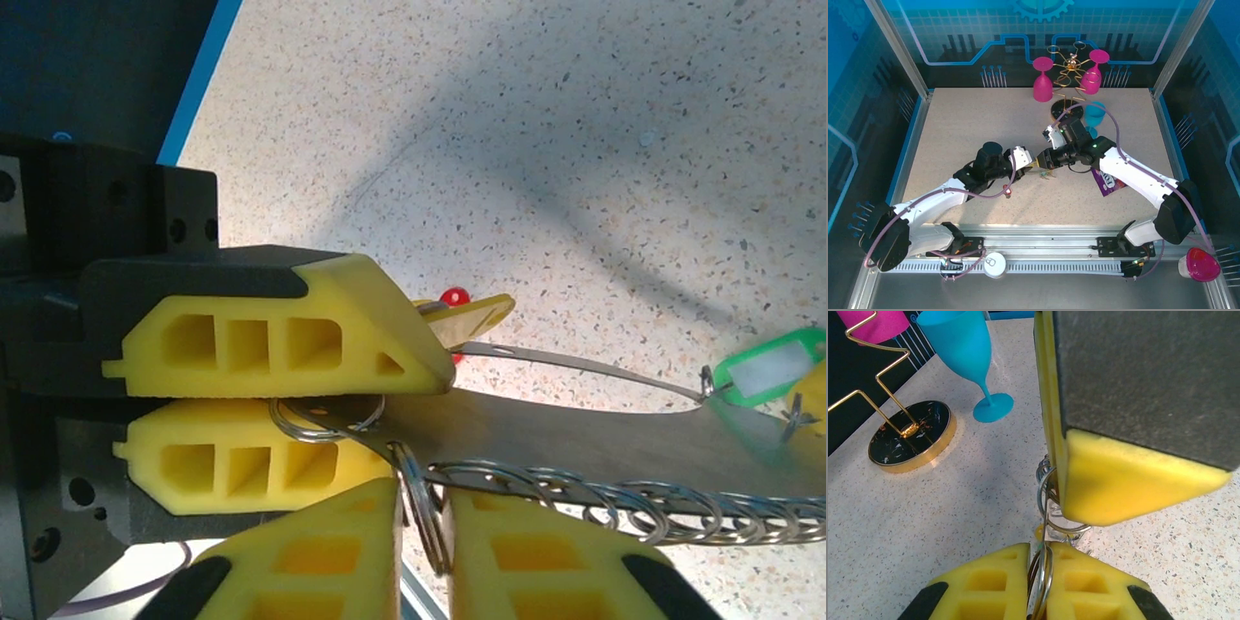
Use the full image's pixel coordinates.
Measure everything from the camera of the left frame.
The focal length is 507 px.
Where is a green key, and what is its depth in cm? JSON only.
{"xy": [772, 369], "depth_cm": 21.2}
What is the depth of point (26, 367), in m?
0.094
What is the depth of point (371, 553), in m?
0.065
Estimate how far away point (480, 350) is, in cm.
29.7
